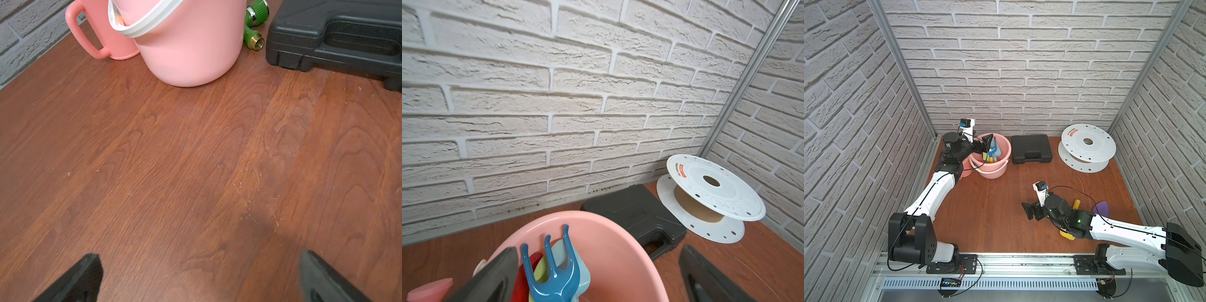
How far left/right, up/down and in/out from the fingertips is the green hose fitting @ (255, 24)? 3.7 inches to the right, 4.3 inches up and 14.8 inches forward
